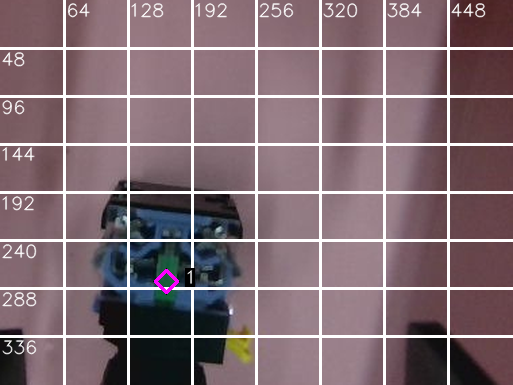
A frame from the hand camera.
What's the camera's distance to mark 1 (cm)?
15.2 cm

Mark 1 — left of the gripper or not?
yes

